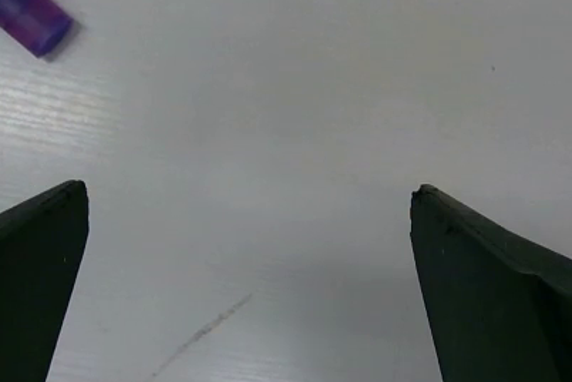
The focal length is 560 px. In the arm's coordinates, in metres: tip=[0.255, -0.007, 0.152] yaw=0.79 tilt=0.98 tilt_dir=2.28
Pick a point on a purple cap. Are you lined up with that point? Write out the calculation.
Purple cap: at (20, 10)
Going straight down, the gripper lands at: (230, 189)
Offset right in the picture ~ -0.102 m
Offset up in the picture ~ 0.086 m
Picture right, in the arm's axes = (cos(yaw), sin(yaw)) = (cos(0.79), sin(0.79)) = (0.704, 0.710)
Picture up, in the arm's axes = (-sin(yaw), cos(yaw)) = (-0.710, 0.704)
Move = offset right * picture right + offset up * picture up = -0.102 * (0.704, 0.710) + 0.086 * (-0.710, 0.704) = (-0.133, -0.012) m
Goal = tip + move = (0.255, -0.007) + (-0.133, -0.012) = (0.122, -0.019) m
Length of the move = sqrt((-0.133)**2 + (-0.012)**2) = 0.134 m
Lined up (within 0.02 m)? 0.134 >= 0.02, so no
